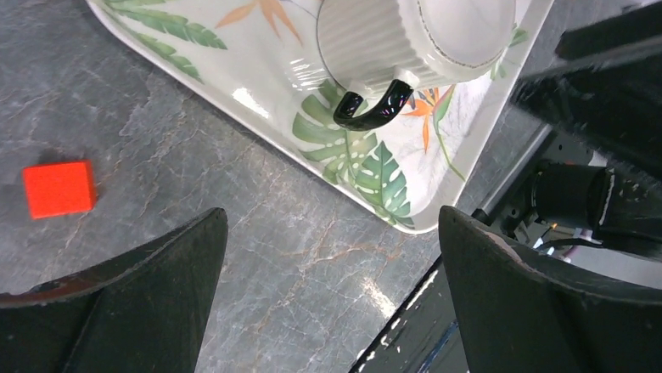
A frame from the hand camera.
Counting pixel columns from the left edge, does the red block at [58, 182] sit in a higher-numbered column than the mug? Answer in JSON.
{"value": "no"}

A mislabeled point sits on the mug although it was supposed to mark the red block at [58, 182]. Is the mistake an offset to the left or right? Answer in JSON.
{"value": "right"}

For a narrow frame that holds only half the photo, left or right, which half should go in so the part of the leaf-print tray at [216, 20] is excluded? Answer in JSON.
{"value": "right"}

Suppose the lens faces south horizontally: is the leaf-print tray at [216, 20] more to the west or east of the image centre? Answer in JSON.
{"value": "east"}

